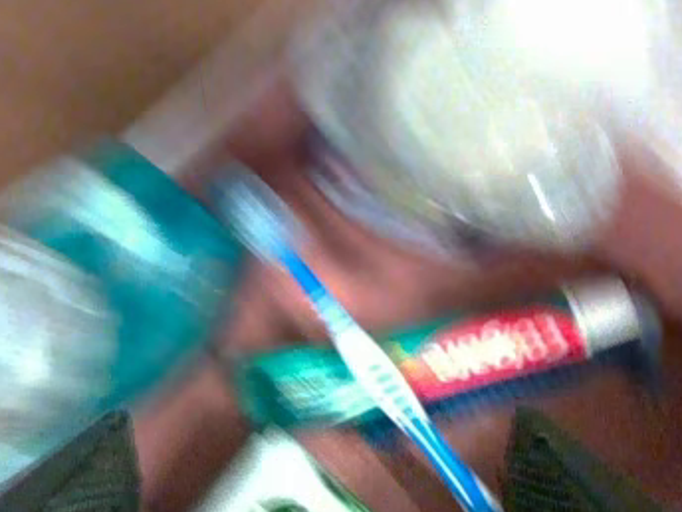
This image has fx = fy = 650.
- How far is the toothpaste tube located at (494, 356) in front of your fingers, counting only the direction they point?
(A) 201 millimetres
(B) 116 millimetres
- B
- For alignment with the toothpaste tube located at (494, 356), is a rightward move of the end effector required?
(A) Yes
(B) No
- A
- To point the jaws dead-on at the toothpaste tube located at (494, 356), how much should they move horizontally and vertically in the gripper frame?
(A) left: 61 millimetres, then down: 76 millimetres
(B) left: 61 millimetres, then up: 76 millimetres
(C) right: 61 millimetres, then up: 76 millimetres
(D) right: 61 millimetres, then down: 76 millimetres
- D
